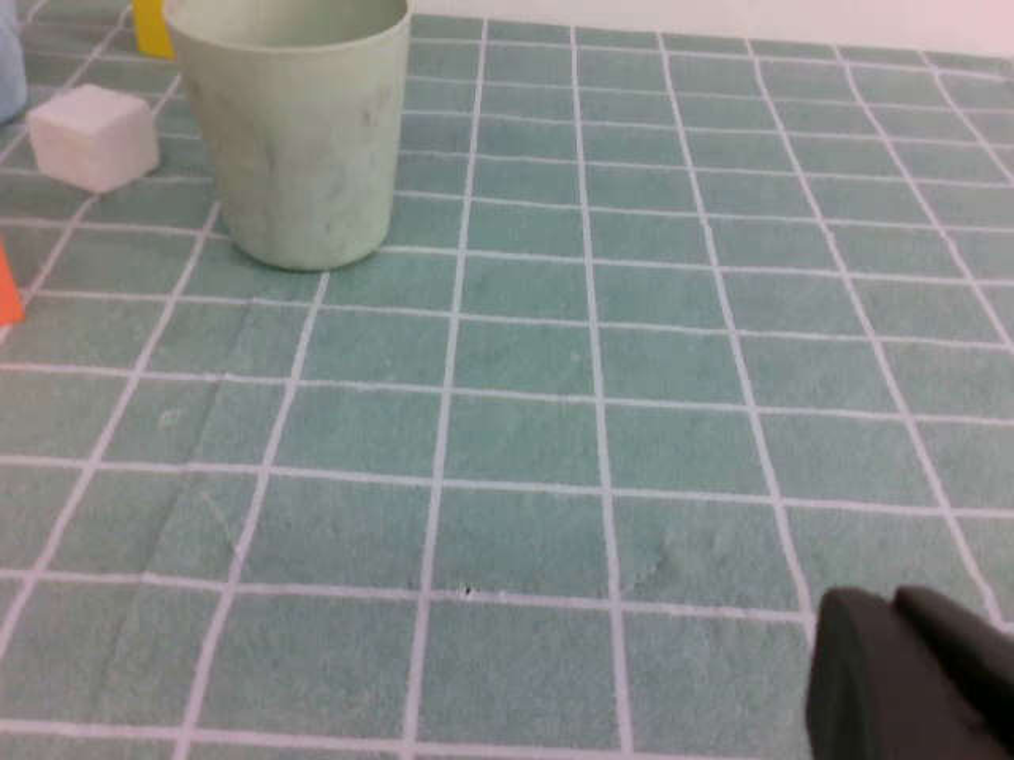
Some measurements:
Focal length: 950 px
[request] Between the pale sage green cup seen at 295,127 and the white cube seen at 92,135, what's the distance? Roughly is fine.
[reply] ~0.11 m
[request] In this picture, how far from the camera is the pale sage green cup seen at 295,127? Roughly is fine.
[reply] ~0.31 m
[request] Would a 0.077 m slot accommodate the white cube seen at 92,135 widthwise?
[reply] yes
[request] Tell me the distance from the camera to the white cube seen at 92,135. Roughly is fine.
[reply] ~0.37 m
